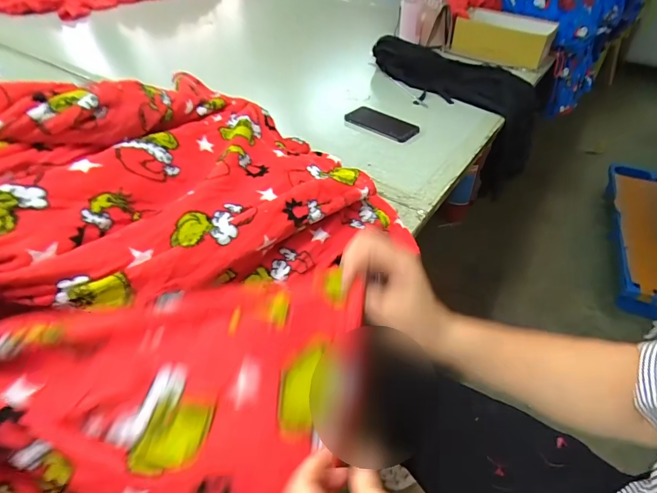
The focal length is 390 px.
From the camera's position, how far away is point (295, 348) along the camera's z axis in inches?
12.46

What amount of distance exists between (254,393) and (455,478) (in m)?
0.29

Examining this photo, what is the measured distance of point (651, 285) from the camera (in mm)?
1375

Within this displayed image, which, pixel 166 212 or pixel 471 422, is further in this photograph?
pixel 471 422

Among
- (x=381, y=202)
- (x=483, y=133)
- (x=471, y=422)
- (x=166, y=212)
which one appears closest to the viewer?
(x=166, y=212)

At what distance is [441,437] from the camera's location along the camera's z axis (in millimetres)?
465

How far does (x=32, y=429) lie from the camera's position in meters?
0.28

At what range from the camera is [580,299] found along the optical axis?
69.20 inches

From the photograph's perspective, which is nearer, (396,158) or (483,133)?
(396,158)

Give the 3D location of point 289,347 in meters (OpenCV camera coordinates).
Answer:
(-0.030, 0.082, 0.316)

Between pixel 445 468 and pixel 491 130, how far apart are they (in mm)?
726

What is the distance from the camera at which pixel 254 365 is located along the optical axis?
30.9cm

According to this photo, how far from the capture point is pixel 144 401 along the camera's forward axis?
302 millimetres

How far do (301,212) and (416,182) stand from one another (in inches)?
13.28

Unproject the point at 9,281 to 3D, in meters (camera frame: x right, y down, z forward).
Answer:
(-0.267, 0.030, 0.354)

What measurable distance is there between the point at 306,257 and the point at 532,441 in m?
0.34

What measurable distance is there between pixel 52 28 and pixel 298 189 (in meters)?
1.35

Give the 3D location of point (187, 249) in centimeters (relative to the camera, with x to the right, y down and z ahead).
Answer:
(-13.5, 0.3, 38.9)

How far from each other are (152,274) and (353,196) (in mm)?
244

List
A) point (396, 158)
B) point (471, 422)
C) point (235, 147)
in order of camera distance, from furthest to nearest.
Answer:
1. point (396, 158)
2. point (235, 147)
3. point (471, 422)

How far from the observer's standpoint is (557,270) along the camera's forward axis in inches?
69.73

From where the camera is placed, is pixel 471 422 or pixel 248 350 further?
pixel 471 422

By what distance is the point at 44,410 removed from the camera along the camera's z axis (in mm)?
293
